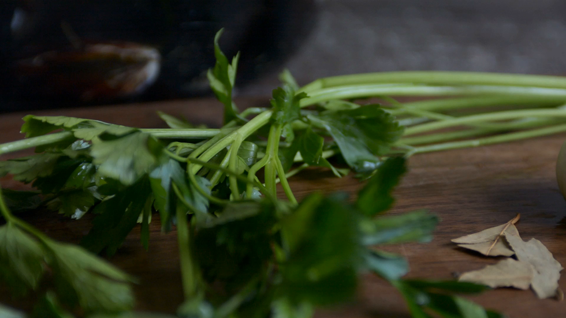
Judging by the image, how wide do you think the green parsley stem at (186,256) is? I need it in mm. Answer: 4 millimetres.
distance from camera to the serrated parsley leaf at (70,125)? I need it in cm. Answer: 21.7 centimetres.
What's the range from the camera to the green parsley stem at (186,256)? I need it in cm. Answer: 18.7 centimetres.
